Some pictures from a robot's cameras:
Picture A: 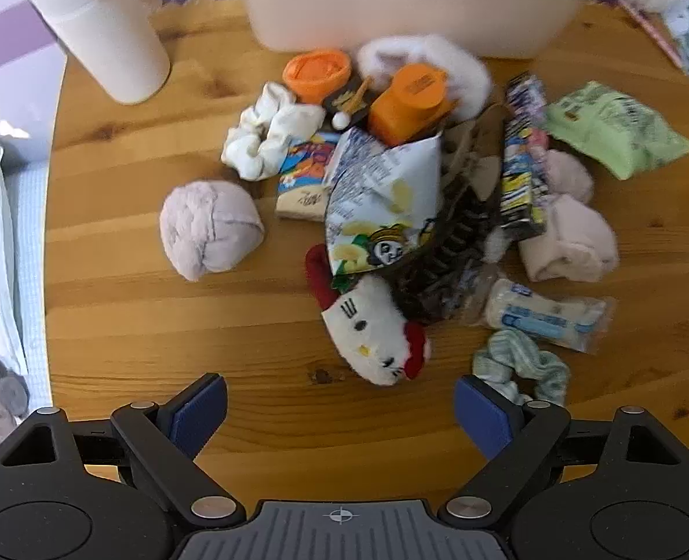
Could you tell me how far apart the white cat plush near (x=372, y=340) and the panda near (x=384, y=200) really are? 3.8 inches
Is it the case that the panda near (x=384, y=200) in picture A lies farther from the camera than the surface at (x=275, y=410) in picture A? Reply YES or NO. NO
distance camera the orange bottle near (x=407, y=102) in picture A 9.4 inches
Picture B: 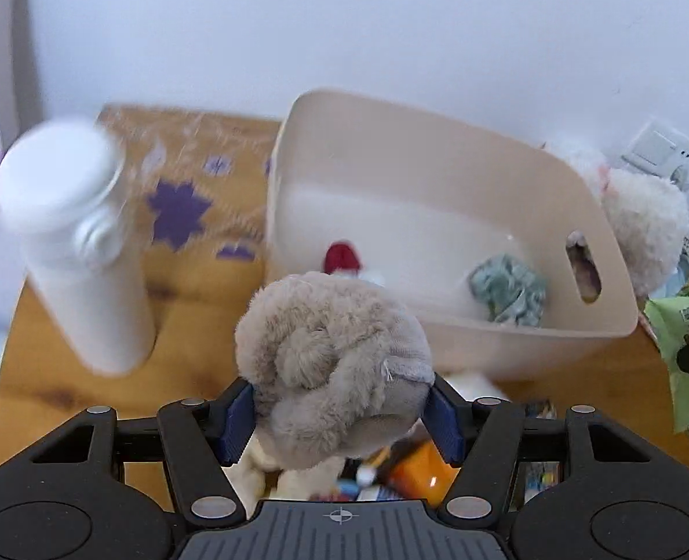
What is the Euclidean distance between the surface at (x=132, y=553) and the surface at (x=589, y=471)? 3.4 inches
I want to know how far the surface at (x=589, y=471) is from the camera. 2.4 inches
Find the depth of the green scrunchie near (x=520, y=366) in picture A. 10.9 inches
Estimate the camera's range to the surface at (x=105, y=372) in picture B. 9.9 inches
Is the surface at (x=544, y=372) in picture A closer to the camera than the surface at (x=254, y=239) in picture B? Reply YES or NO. YES
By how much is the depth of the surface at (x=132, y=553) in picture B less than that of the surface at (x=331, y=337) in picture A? 9.0 inches
